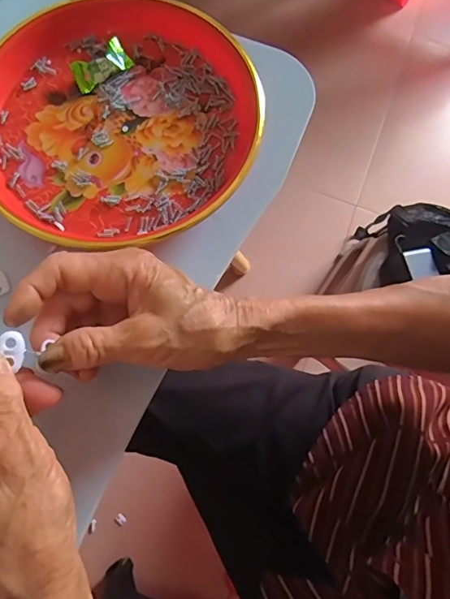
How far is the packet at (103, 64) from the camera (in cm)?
37.0
